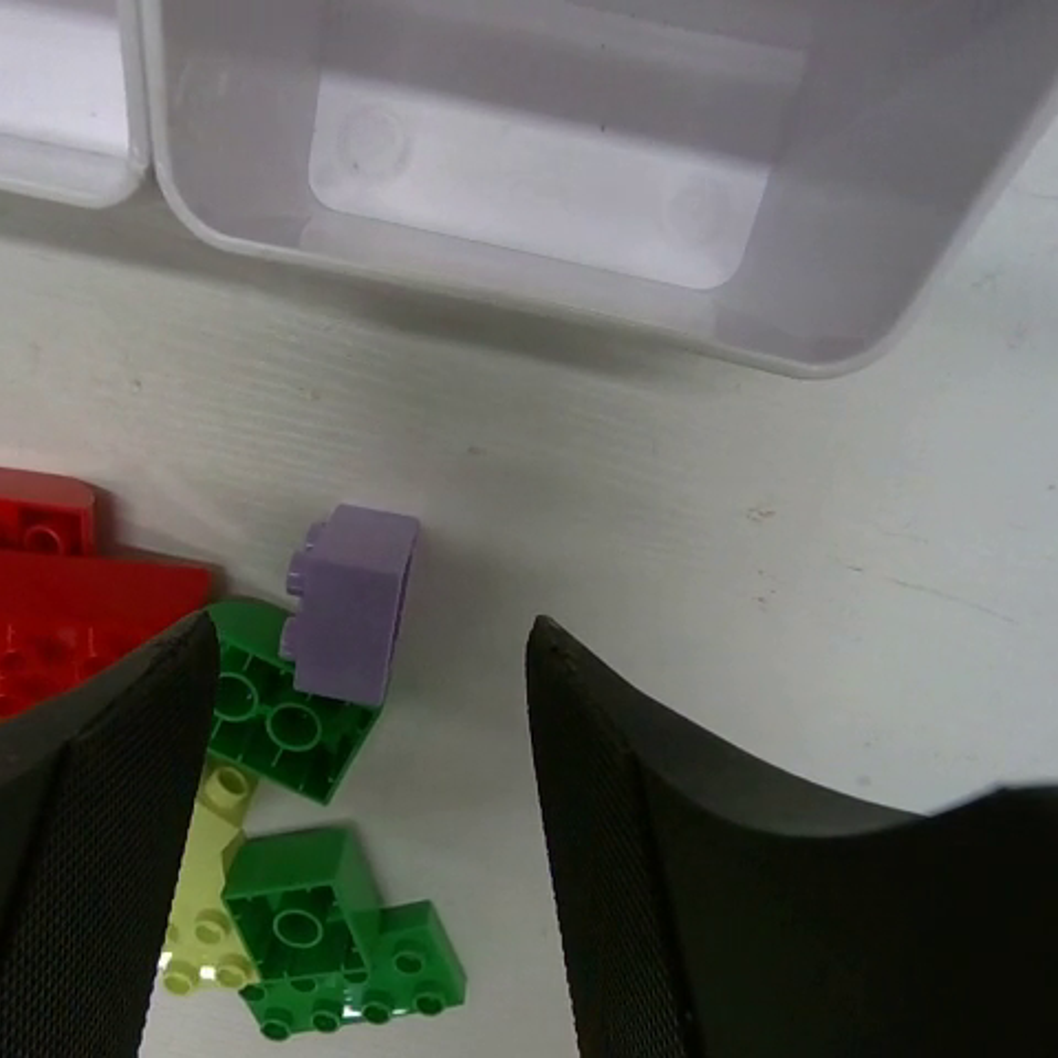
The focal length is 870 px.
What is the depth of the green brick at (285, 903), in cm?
23.7
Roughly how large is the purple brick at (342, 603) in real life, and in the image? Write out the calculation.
Real span ~ 4.2 cm
Edges: (324, 694), (362, 508)
Span in pixels = sqrt((362 - 324)**2 + (694 - 508)**2) = 190 px
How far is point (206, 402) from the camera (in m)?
0.194
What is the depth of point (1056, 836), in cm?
3.4
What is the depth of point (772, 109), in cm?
15.8
